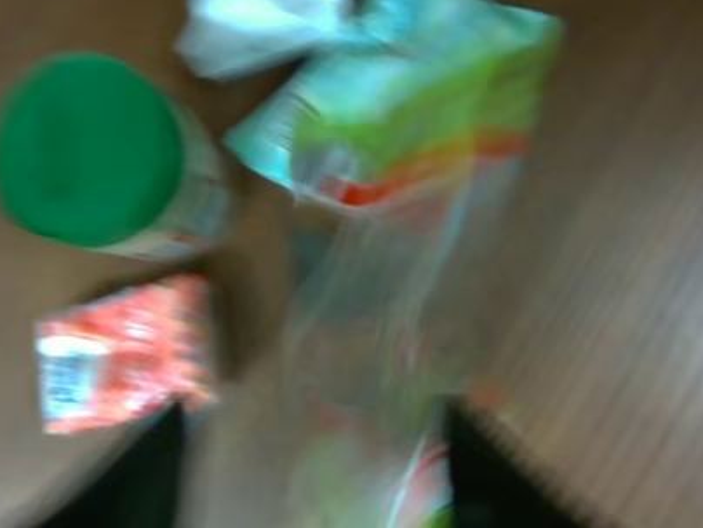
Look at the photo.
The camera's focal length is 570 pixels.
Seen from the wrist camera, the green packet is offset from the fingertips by 0.04 m to the right.
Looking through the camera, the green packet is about 0.24 m away.
